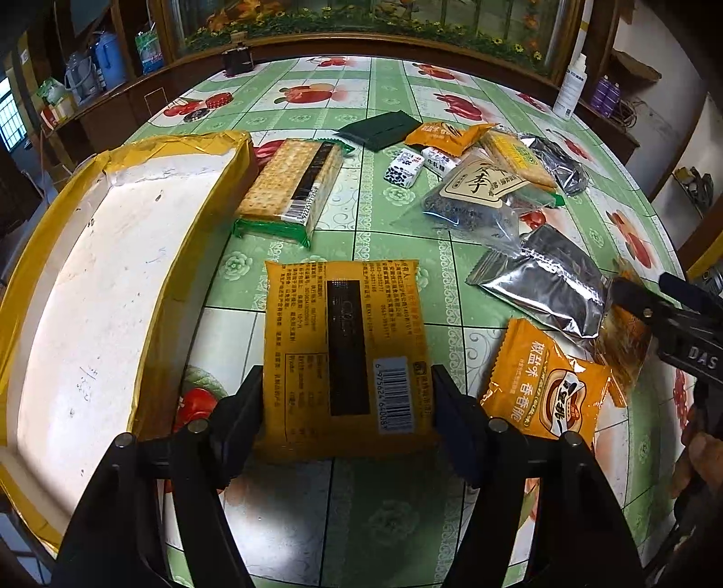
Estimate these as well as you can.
For the yellow pack at (347, 372), the width is 6.5 centimetres.
The direct distance between the orange snack bag at (440, 135) and the yellow pack at (347, 372) works out to 19.6 centimetres.
